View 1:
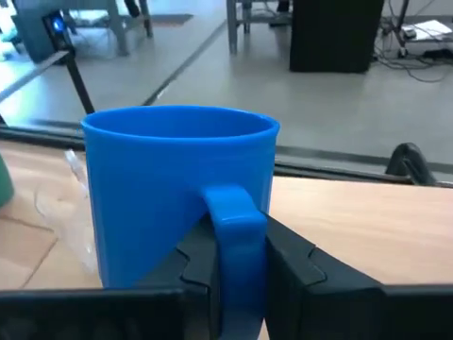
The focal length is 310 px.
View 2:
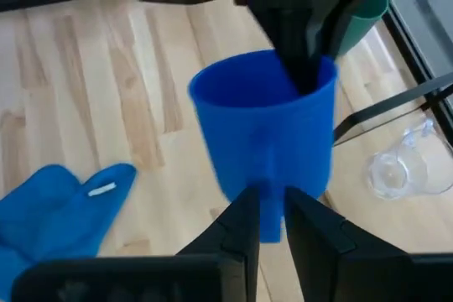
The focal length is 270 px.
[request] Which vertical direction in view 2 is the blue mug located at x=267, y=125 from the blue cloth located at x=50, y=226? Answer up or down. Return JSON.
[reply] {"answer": "up"}
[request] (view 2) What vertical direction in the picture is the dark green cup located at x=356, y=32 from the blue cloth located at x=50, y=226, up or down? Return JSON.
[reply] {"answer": "up"}
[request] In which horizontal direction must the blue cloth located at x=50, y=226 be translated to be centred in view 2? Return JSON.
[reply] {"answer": "right"}
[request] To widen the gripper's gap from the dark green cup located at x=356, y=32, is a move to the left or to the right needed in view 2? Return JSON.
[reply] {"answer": "left"}
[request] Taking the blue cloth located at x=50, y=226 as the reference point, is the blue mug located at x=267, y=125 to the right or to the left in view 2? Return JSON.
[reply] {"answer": "right"}
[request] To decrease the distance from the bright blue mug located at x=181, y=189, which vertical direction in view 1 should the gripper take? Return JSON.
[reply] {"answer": "up"}
